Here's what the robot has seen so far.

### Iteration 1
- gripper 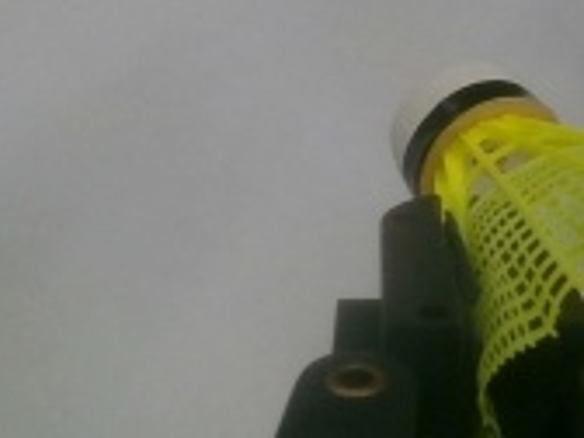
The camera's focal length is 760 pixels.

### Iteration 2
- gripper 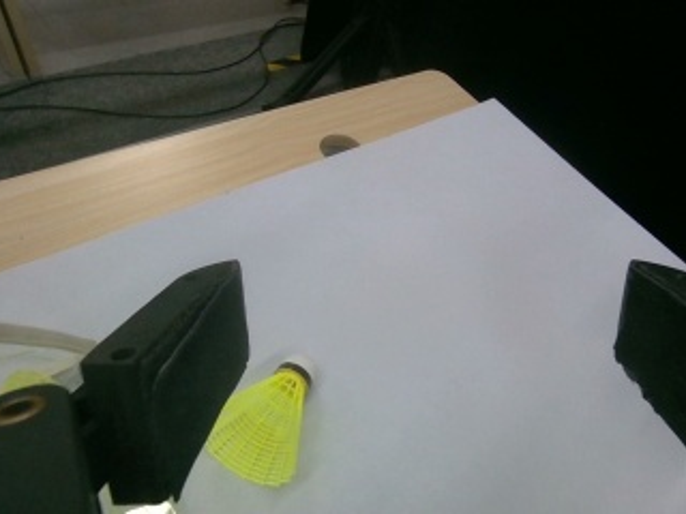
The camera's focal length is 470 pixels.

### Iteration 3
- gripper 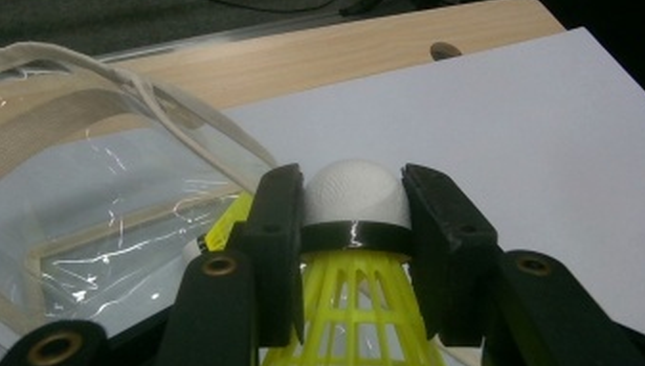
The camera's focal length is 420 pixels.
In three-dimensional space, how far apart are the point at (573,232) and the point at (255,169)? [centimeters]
33.2
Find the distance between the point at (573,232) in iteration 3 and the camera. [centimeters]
43.5
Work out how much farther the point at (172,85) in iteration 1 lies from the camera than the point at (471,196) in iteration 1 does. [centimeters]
18.6
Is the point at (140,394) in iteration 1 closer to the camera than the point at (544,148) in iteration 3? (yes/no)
yes
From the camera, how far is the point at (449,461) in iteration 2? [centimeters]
32.4
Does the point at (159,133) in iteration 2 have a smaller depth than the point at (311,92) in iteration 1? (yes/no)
no
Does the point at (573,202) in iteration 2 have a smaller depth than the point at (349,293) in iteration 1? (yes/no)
no
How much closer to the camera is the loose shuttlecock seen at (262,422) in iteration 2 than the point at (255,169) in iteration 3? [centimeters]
6.8
